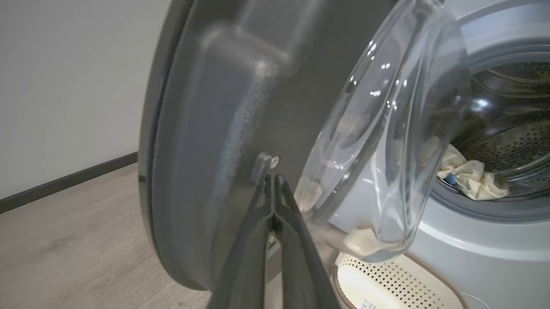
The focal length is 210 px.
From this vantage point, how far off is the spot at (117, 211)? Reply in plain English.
The depth of the spot at (117, 211) is 66.8 cm.

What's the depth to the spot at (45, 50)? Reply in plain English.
The range from the camera to the spot at (45, 50) is 51.8 cm.

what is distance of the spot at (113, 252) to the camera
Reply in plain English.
The spot at (113, 252) sits 56.6 cm from the camera.

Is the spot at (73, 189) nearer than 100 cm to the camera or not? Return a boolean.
true

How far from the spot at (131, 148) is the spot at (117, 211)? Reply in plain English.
The estimated distance from the spot at (131, 148) to the spot at (117, 211) is 25.0 cm.

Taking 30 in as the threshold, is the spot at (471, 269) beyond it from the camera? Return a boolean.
false

